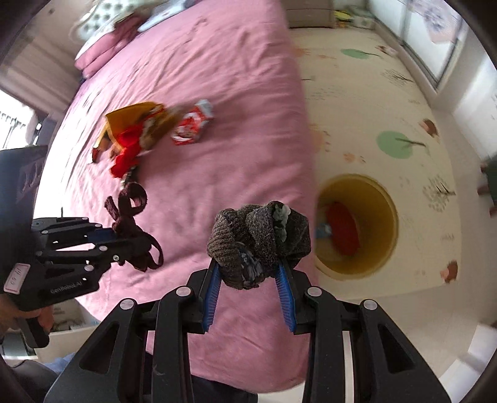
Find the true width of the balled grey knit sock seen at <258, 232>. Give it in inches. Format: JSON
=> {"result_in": 2.5}
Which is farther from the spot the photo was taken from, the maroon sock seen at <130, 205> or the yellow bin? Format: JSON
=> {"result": "yellow bin"}
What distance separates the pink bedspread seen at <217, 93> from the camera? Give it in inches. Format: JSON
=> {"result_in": 13.3}
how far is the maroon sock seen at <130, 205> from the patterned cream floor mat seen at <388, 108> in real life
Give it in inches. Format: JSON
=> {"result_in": 44.9}
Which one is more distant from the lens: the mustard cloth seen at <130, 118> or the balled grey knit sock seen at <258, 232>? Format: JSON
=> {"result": "mustard cloth"}
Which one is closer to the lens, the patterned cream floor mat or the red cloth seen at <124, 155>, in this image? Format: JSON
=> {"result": "red cloth"}
